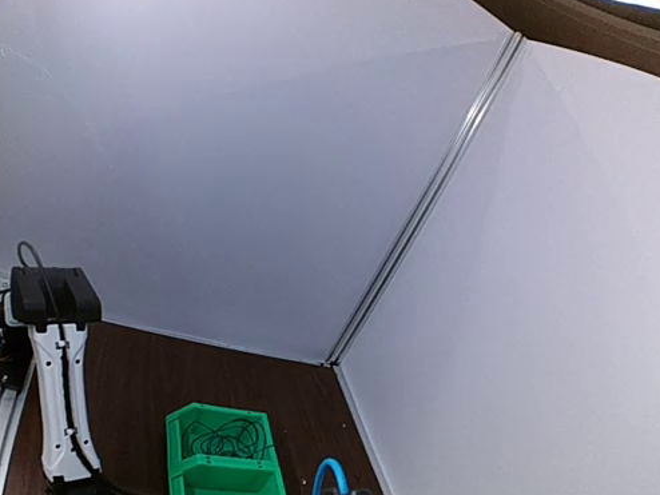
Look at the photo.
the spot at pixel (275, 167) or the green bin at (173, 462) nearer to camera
The green bin at (173, 462).
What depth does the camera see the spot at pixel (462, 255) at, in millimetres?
898 millimetres.
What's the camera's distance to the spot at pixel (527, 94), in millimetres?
839 millimetres.
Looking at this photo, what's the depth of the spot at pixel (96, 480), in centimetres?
41.4 centimetres.
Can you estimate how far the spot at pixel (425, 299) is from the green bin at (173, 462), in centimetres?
61.0 centimetres.
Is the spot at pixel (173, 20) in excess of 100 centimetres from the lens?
No.
